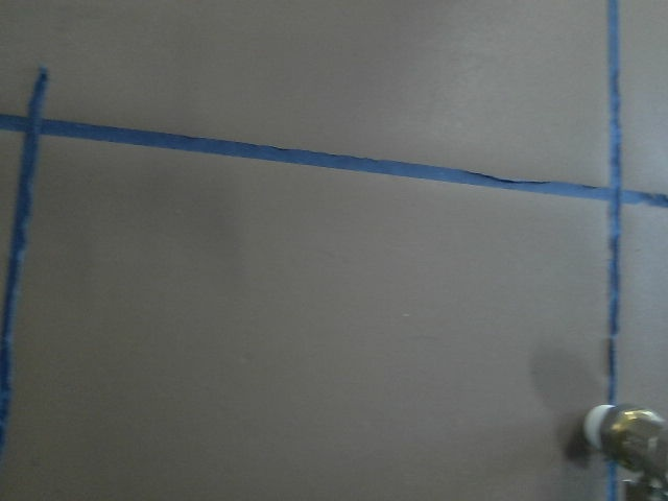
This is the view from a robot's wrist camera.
- Checking: how far is point x=305, y=406 from my camera right now in centimeters? A rough figure will do. Don't use digits.
- Thirty-one centimetres
- Give me the depth of point x=148, y=292. Use centimeters. A rough figure will do. Don't use digits.
- Thirty centimetres
- Measure point x=148, y=292 to point x=303, y=358, straight line. Use centimeters. A rough figure will do. Don't use digits.
- Eleven centimetres
- How far do you reckon point x=305, y=406 is from point x=236, y=124 in centimeters? A rough figure will do. Don't use digits.
- Nineteen centimetres
- In the actual world, point x=537, y=242 is how far from point x=320, y=429 in centimeters? A rough figure will do. Don't use digits.
- Twenty centimetres
- What's the depth to point x=245, y=429 in centimeters? A rough figure will do. Don't use digits.
- Thirty-one centimetres
- From where this photo was taken, how far away is point x=236, y=124 in centimeters? A rough figure will do. Don't use digits.
- Thirty-two centimetres
- What's the range from the camera to point x=537, y=242 in centimeters? A rough figure will do. Don't use digits.
- Thirty-five centimetres
